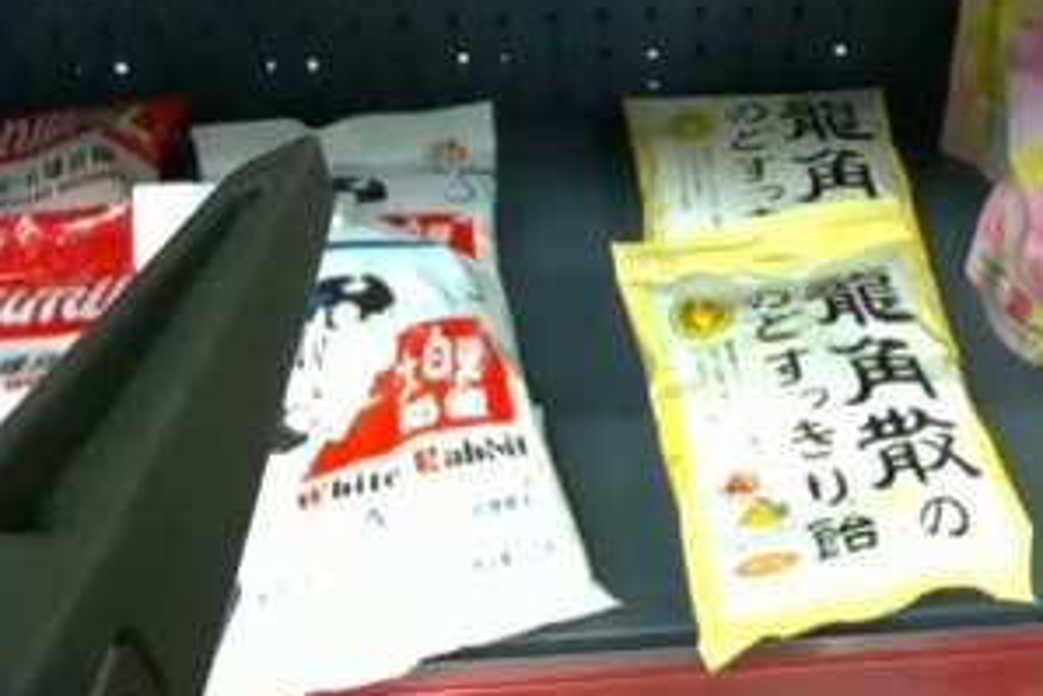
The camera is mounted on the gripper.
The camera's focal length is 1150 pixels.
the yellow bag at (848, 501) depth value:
36.2 cm
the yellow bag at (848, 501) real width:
10.3 cm
